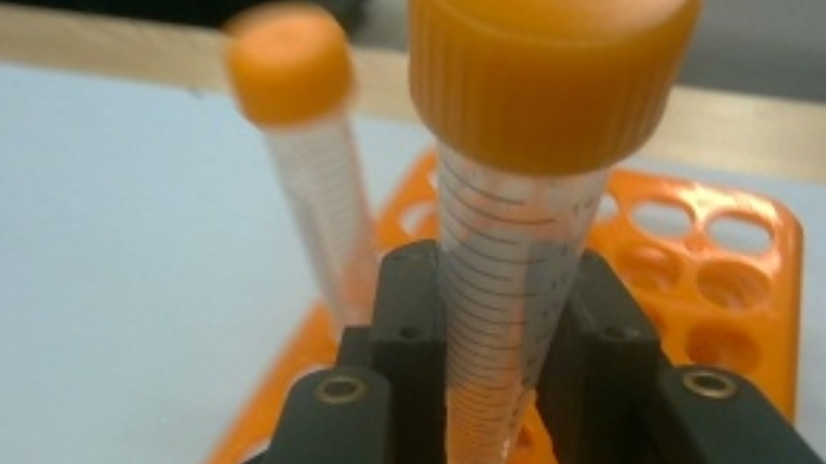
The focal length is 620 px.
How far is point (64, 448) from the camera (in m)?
0.20
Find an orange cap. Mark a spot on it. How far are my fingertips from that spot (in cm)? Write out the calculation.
Where the fingertips would meet: at (492, 349), depth ≈ 11.2 cm
Orange cap: at (286, 46), depth ≈ 10.0 cm
Forward = object depth - fingertip depth = 10.0 - 11.2 = -1.2 cm
Right of the fingertips ≈ -3.4 cm
Down from the fingertips ≈ -5.0 cm
Total distance = √(forward² + right² + down²) = √((-1.2)² + (-3.4)² + (-5.0)²) = 6.2 cm
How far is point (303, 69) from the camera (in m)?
0.10
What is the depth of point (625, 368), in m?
0.08
